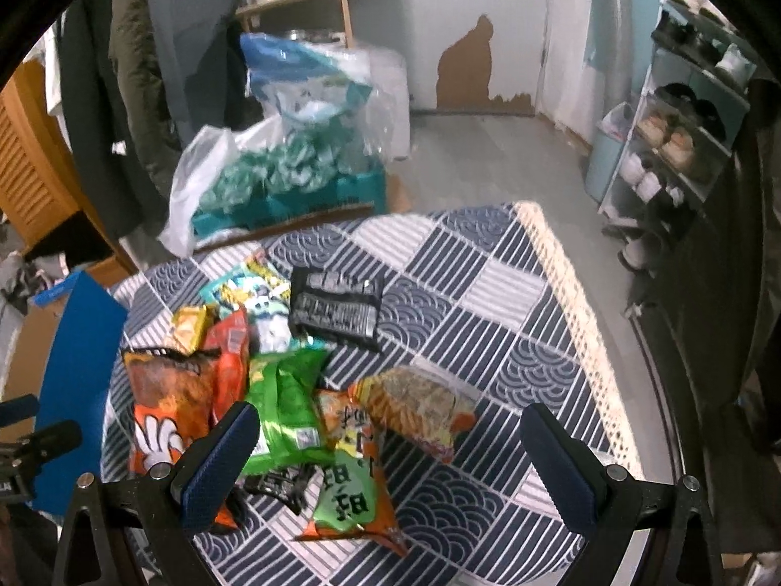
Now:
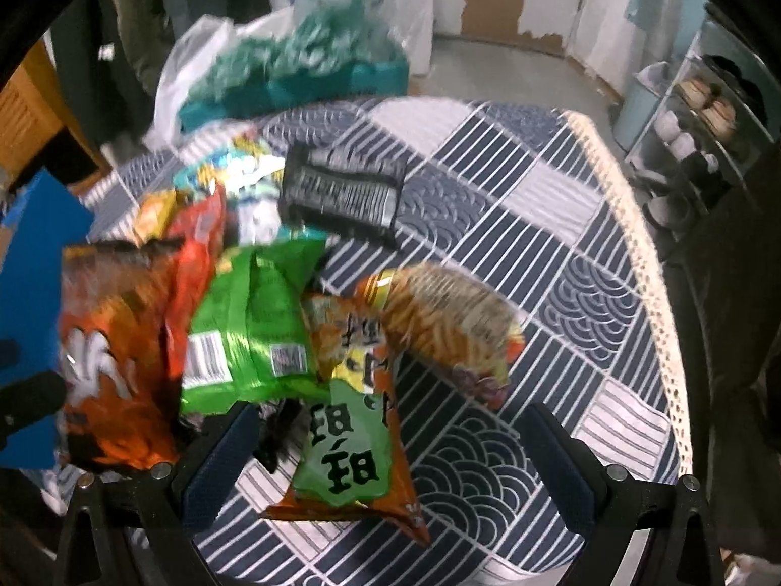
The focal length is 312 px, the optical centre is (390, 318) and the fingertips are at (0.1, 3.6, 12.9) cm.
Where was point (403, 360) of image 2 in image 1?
[387, 435]
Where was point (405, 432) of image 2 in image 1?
[391, 485]
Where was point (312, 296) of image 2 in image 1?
[319, 392]
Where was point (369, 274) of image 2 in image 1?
[357, 375]
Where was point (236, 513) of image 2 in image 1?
[270, 547]
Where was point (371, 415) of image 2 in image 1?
[362, 471]
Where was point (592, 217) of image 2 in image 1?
[536, 302]
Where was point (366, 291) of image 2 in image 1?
[354, 391]
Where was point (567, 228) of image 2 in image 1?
[513, 317]
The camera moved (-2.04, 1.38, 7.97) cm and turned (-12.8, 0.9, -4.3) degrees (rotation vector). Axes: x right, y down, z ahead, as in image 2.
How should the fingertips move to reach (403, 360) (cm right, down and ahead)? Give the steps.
Match in image 1: (387, 435)
Lens distortion: small
Corrected for the turn = (387, 435) rotated by (12.8, -0.9, 4.3) degrees = (377, 360)
Shift in x = 377 - 403 = -26 px
Pixels from centre = 377 - 390 = -13 px
Depth = (focal length * move right - pixels from centre * move ahead) / shift = (312 * (-2.04) - (-13) * 7.97) / (-26) = (-636.48 - (-103.61)) / (-26) = -532.87 / (-26) = 20.5 cm
Right of the camera = (x - centre x) * depth / focal length = (403 - 390) * 20.5 / 312 = 0.9 cm
Down from the camera = (y - centre y) * depth / focal length = (360 - 318) * 20.5 / 312 = 2.8 cm
From the fingertips = (right, down, depth) - fingertips = (0.9, 2.8, 20.5) - (0.1, 3.6, 12.9) = (0.8, -0.8, 7.6) cm
If I closed now, would that point be between the fingertips? no
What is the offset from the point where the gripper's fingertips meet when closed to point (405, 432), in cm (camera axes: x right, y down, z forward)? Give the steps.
Match in image 1: (391, 485)
Lens distortion: too large to triangulate
Estimated depth ~ 18.3 cm
Right of the camera ~ 0.9 cm
Down from the camera ~ 7.0 cm
From the fingertips = (right, down, depth) - fingertips = (0.9, 7.0, 18.3) - (0.1, 3.6, 12.9) = (0.8, 3.4, 5.4) cm
If I closed now, would that point be between the fingertips? no
